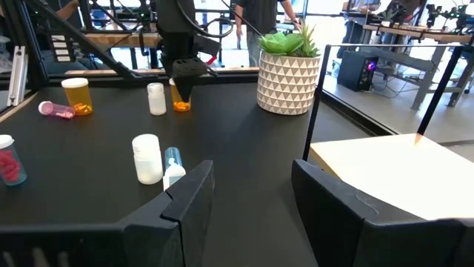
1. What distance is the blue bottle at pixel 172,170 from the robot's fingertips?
Roughly 199 millimeters.
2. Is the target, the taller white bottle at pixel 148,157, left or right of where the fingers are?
The taller white bottle at pixel 148,157? left.
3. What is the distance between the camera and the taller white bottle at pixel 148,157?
Its depth is about 298 millimeters.
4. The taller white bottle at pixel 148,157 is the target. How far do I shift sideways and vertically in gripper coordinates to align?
Move the gripper 119 millimeters to the left and 79 millimeters down.
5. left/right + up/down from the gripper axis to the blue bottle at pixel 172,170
The alignment correction needed for the blue bottle at pixel 172,170 in the gripper's frame is 86 millimeters to the left and 89 millimeters down.
